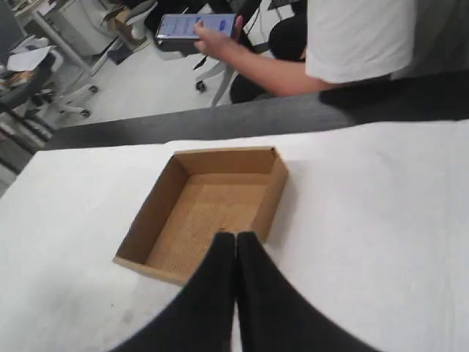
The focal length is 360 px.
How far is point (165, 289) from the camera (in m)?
0.38
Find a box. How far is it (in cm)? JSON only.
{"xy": [207, 192], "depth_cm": 43.6}
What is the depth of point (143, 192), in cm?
50.6
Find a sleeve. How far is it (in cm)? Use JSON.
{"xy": [360, 39], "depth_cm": 38.2}
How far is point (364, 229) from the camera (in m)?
0.31
